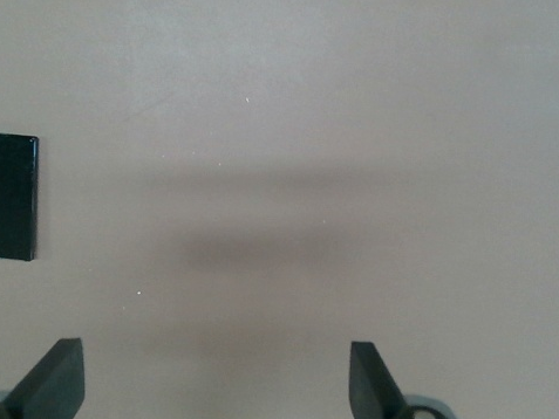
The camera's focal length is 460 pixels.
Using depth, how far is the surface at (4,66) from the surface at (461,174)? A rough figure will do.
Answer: Around 0.57 m.
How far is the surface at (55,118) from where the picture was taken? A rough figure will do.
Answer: The depth is 0.52 m.
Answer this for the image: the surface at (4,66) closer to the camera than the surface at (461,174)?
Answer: Yep.
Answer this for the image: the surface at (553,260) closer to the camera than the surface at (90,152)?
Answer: Nope.
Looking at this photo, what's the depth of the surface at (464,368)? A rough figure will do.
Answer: Somewhere near 0.65 m.
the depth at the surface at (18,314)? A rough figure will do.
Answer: 0.57 m from the camera.
